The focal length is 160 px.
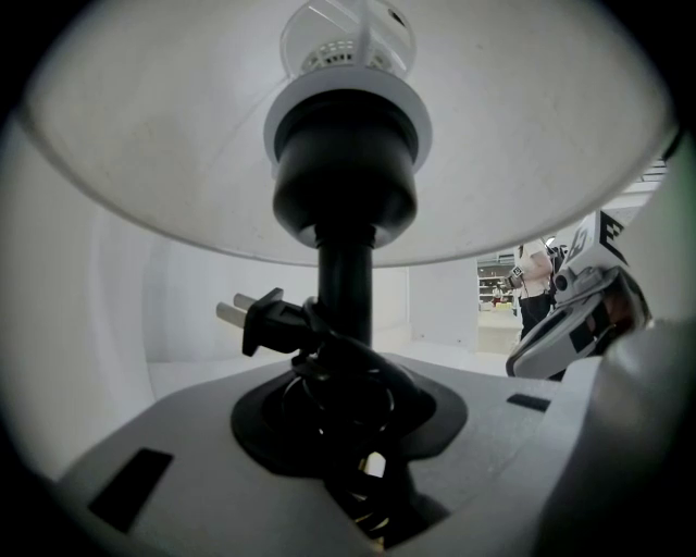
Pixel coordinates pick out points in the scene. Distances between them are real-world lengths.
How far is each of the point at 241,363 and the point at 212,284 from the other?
132mm

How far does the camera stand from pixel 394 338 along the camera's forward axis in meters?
0.48

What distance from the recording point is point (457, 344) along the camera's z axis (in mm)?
450

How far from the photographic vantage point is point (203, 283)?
7.71 inches

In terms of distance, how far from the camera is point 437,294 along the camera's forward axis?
1.674 feet

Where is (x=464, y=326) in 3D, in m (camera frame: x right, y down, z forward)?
(0.367, 0.156, 0.441)

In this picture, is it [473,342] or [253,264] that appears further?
[473,342]

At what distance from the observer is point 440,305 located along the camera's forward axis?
49.9cm

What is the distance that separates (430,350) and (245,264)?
0.52 m

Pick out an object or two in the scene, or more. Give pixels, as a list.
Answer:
- plug (256, 318)

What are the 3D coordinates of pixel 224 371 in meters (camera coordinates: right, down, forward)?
(-0.184, 0.141, 0.191)

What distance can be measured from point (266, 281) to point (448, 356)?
1.580ft

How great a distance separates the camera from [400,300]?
0.54 meters

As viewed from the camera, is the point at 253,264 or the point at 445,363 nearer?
the point at 253,264

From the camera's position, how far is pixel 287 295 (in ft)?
0.94

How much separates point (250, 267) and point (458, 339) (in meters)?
0.59

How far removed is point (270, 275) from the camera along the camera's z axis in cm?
26.8

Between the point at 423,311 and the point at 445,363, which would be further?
the point at 423,311
